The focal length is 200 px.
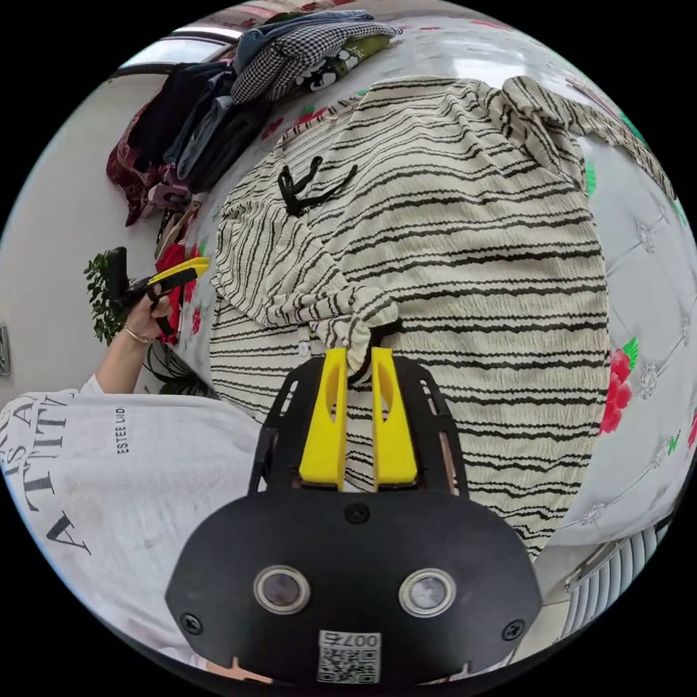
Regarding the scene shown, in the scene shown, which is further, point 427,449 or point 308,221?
point 308,221

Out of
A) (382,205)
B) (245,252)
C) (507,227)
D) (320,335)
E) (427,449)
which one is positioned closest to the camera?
(427,449)

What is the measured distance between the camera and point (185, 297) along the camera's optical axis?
552 millimetres

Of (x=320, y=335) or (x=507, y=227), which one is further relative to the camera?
(x=320, y=335)

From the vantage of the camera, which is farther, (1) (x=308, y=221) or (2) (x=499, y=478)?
(1) (x=308, y=221)

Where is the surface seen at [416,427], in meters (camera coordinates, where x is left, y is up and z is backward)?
(-0.025, -0.028, -0.072)

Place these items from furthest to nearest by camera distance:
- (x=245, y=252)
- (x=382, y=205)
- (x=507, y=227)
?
(x=245, y=252) → (x=382, y=205) → (x=507, y=227)

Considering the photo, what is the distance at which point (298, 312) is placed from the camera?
0.806ft

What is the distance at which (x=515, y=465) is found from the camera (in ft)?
0.420

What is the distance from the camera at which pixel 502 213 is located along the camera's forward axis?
118mm

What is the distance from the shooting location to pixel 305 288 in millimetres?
238

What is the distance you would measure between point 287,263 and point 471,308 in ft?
0.760

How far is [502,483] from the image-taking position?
133 mm

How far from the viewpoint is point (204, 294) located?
448mm

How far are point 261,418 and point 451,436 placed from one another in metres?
0.315

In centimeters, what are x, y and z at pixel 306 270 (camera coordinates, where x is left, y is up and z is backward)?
(5.5, 10.4, -23.8)

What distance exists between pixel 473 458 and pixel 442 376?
3.26 inches

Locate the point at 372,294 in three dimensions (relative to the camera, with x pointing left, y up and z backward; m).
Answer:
(-0.020, 0.053, -0.174)

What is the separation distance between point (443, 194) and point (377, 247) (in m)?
0.083

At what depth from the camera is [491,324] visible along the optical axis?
0.462 ft

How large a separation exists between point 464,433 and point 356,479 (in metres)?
0.139

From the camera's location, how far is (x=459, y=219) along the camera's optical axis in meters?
0.140

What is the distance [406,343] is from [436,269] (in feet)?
0.235
